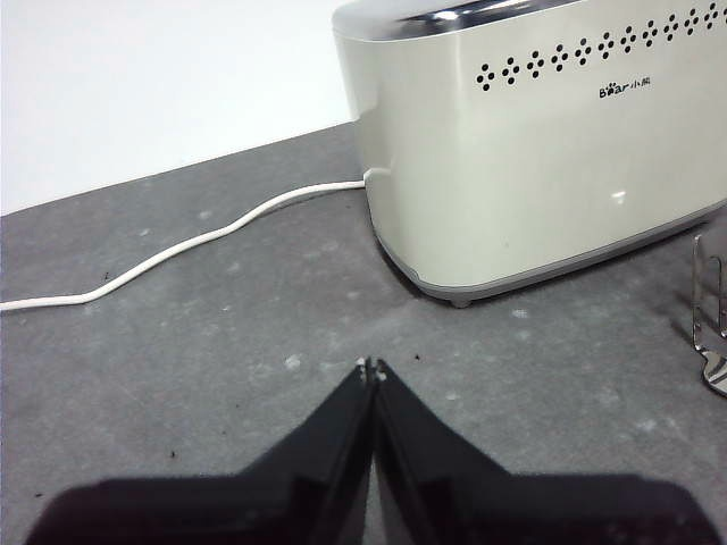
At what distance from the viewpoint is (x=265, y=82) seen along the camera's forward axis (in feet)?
2.35

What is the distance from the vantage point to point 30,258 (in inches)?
22.23

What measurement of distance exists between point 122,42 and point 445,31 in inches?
22.01

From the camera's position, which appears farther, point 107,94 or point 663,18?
point 107,94

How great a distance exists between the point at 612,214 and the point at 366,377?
0.26m

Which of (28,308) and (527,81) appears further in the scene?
(28,308)

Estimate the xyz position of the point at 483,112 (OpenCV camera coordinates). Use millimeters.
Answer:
(57, -82, 263)

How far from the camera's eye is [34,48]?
0.62 metres

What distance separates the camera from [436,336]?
0.33m

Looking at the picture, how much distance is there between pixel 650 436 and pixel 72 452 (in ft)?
1.02

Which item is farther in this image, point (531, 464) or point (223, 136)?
point (223, 136)

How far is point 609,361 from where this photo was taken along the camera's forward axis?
11.06 inches

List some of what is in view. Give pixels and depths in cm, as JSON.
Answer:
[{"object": "toaster", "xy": [534, 136], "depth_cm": 27.7}]

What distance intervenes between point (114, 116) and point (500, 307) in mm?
594

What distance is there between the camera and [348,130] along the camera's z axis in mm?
735

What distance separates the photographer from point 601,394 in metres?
0.26

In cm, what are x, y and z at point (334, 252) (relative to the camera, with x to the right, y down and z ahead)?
(-3.2, -1.8, 44.4)

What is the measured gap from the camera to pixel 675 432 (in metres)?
0.24
